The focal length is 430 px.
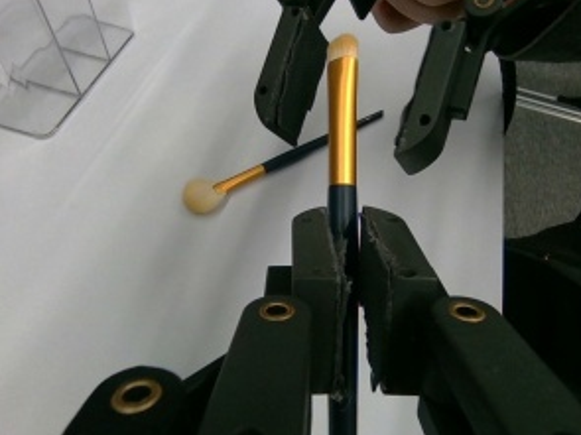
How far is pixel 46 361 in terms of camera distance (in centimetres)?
21.6

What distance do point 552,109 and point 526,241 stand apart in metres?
1.161

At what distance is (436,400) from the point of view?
0.070 meters

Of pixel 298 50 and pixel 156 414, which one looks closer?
pixel 156 414

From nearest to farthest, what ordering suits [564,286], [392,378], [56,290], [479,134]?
[392,378]
[56,290]
[479,134]
[564,286]

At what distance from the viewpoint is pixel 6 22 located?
0.767 ft

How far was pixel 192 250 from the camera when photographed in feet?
0.829

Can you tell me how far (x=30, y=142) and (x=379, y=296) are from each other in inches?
11.39

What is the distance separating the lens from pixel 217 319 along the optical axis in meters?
0.232

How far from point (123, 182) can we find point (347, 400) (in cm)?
23.2

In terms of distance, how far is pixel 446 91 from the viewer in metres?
0.112

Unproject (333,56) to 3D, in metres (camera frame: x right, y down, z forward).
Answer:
(0.010, -0.036, 0.095)

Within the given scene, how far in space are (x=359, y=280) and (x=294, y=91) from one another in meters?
0.079

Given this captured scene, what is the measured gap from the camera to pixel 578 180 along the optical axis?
3.934 ft

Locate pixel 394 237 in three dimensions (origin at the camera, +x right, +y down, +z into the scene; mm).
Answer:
(21, 4, 87)

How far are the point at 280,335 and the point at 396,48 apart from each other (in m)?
0.357

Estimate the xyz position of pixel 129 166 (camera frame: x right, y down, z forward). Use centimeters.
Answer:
(-10.5, -3.4, 28.2)

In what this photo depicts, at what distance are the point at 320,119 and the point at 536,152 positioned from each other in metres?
1.182

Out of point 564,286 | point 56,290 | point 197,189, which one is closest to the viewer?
point 56,290

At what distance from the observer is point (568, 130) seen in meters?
1.302

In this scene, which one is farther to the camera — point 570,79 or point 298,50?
point 570,79

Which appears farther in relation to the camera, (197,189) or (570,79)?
(570,79)

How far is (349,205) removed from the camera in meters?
0.091
